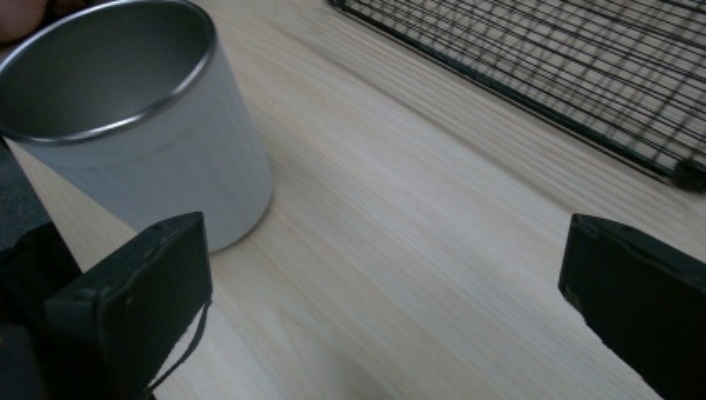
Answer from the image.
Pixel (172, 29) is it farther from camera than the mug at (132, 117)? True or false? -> true
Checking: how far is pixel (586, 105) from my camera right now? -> ~9.3 in
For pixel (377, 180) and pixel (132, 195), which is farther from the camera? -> pixel (377, 180)
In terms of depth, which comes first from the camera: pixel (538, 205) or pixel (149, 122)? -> pixel (149, 122)
